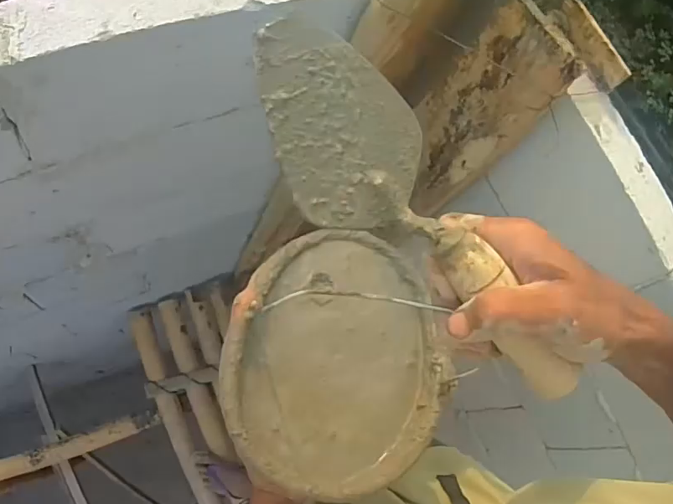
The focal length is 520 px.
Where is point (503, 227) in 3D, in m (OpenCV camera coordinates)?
(0.092, -0.012, 0.278)

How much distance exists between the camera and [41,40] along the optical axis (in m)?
0.35

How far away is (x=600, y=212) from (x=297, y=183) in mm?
430

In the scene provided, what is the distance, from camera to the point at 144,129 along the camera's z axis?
1.850 feet

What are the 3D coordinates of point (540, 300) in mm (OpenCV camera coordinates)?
(99, 27, 241)

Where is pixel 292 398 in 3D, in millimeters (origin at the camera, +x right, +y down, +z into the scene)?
(-40, 131, 445)

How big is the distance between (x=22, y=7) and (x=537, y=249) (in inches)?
17.48

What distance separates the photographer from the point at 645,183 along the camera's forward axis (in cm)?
51.5

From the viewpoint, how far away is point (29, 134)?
1.452 ft

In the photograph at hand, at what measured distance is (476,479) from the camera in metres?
0.59

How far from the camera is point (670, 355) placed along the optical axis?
0.878 ft

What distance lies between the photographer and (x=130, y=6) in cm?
38.8

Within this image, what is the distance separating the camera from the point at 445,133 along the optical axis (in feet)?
2.29

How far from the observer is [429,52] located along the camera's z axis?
24.40 inches
